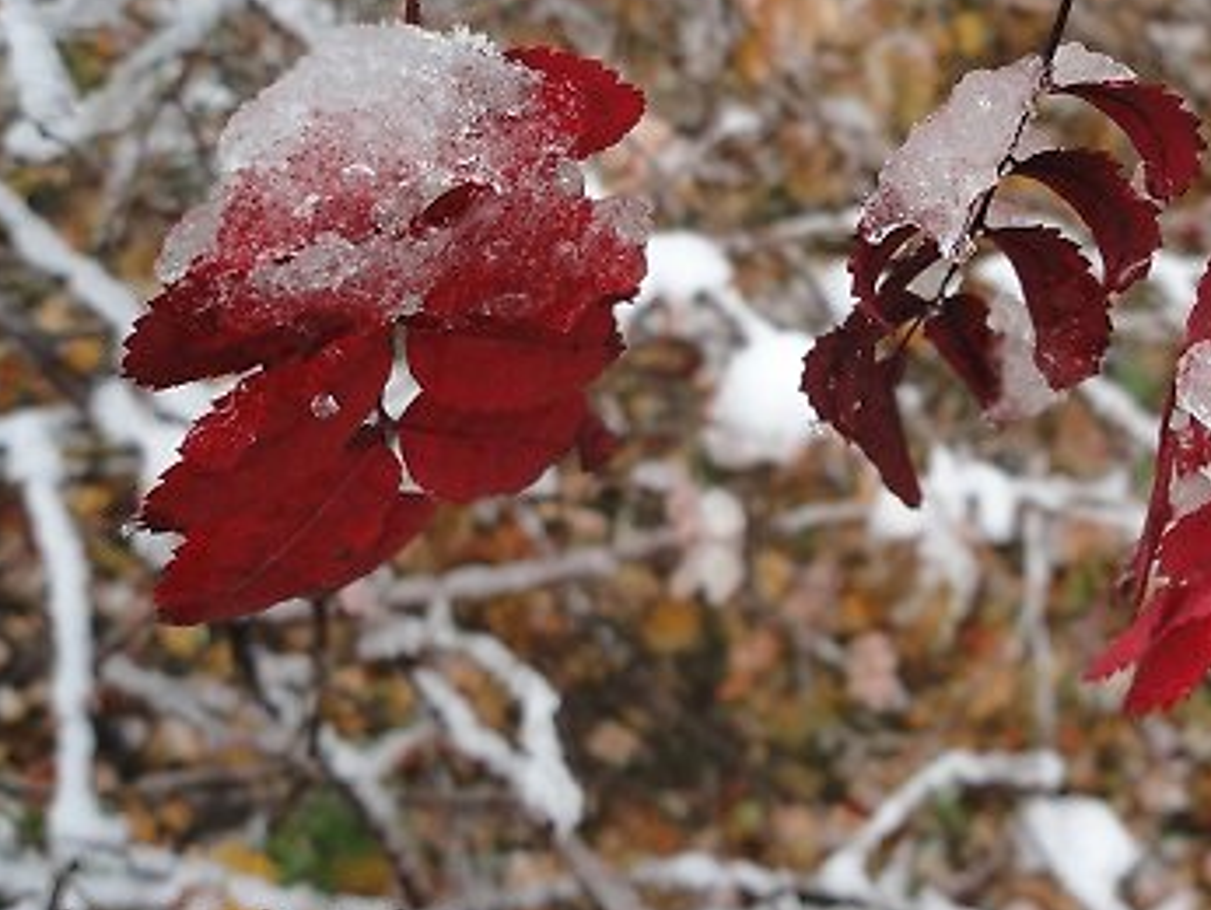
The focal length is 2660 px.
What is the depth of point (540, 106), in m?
0.34
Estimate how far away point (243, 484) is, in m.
0.33
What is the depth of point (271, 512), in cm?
33.3
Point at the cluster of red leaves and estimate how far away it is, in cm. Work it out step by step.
Position in the image: (341, 344)
Opposite edges: (159, 582), (642, 106)
Span in pixels = sqrt((642 - 159)^2 + (582 - 106)^2) = 678 px
Actual span: about 8.5 cm
Distance from the camera = focal length * actual span / span in pixels = 2660 * 8.5 / 678 = 33.3 cm
